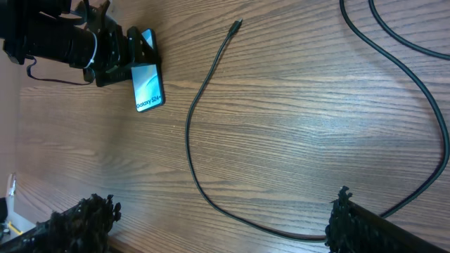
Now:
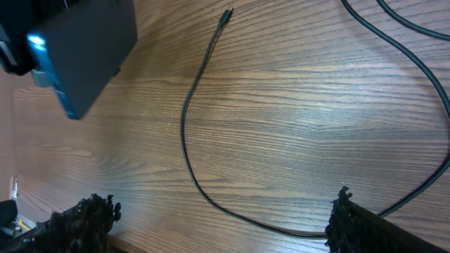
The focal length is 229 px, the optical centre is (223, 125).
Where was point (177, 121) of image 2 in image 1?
[182, 124]
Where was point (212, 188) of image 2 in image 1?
[213, 190]
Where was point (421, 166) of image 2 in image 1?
[415, 173]
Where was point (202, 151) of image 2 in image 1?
[205, 153]
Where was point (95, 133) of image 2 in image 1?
[100, 133]
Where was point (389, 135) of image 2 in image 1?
[386, 143]
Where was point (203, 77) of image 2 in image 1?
[210, 83]
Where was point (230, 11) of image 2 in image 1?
[240, 22]
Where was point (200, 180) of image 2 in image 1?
[201, 182]
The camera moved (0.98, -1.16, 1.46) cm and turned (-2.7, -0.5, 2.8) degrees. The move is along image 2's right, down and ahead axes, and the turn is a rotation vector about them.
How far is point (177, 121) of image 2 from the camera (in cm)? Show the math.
In image 1: (182, 124)
Lens distortion: small
Without the rotation = (182, 124) rotated by (2.7, 0.5, -2.8) degrees = (184, 115)
Disparity in x = 184 - 177 = 7 px, too small to triangulate
Depth by eye ≈ 40.1 cm
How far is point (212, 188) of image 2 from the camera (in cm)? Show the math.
In image 1: (213, 190)
Lens distortion: small
Without the rotation = (213, 190) rotated by (2.7, 0.5, -2.8) degrees = (218, 179)
Disparity in y = 179 - 188 = -9 px, too small to triangulate
Depth by eye ≈ 37.0 cm
